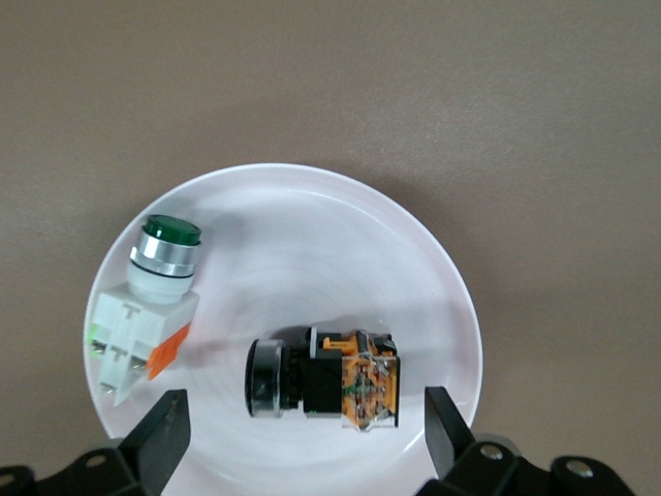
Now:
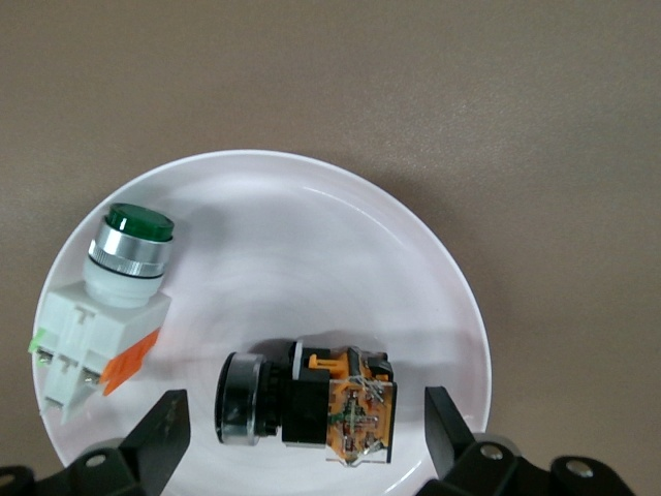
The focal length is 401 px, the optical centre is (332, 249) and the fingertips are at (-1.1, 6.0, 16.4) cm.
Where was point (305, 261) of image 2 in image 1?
[315, 258]
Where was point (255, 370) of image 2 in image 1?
[277, 353]
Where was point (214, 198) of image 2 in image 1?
[234, 206]
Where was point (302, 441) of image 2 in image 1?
[320, 412]
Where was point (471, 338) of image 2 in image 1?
[463, 319]
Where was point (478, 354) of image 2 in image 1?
[470, 333]
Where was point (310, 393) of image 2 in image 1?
[326, 370]
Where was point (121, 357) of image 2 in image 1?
[162, 346]
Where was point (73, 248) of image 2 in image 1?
[117, 254]
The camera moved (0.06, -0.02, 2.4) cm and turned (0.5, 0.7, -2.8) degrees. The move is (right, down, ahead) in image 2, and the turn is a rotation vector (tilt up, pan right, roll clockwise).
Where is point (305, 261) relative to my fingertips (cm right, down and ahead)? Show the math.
Match in image 1: (315, 258)
Lens distortion: small
Corrected for the turn = (315, 258) rotated by (-0.5, -0.7, 2.8) degrees = (310, 261)
Shift in x = 310 - 305 = 5 px, too small to triangulate
Depth: about 16.5 cm
Right of the camera = (x - centre x) * depth / focal length = (305 - 332) * 16.5 / 401 = -1.1 cm
Down from the camera = (y - centre y) * depth / focal length = (261 - 249) * 16.5 / 401 = 0.5 cm
From the fingertips = (right, down, depth) - fingertips = (-1.1, 0.5, 16.5) - (-1.1, 6.0, 16.4) = (0.0, -5.5, 0.1) cm
Between the fingers? no
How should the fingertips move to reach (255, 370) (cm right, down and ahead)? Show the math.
Match in image 1: (277, 353)
Lens distortion: small
Corrected for the turn = (277, 353) rotated by (-0.5, -0.7, 2.8) degrees = (267, 354)
Shift in y = 354 - 370 = -16 px
Pixels from centre = 354 - 249 = 105 px
Depth = (focal length * move down - pixels from centre * move ahead) / shift = (401 * (-0.02) - 105 * 2.4) / (-16) = (-8.02 - 252) / (-16) = -260.02 / (-16) = 16.3 cm
Right of the camera = (x - centre x) * depth / focal length = (255 - 332) * 16.3 / 401 = -3.1 cm
Down from the camera = (y - centre y) * depth / focal length = (370 - 249) * 16.3 / 401 = 4.9 cm
From the fingertips = (right, down, depth) - fingertips = (-3.1, 4.9, 16.3) - (-1.1, 6.0, 16.4) = (-2.0, -1.1, -0.1) cm
Between the fingers? maybe
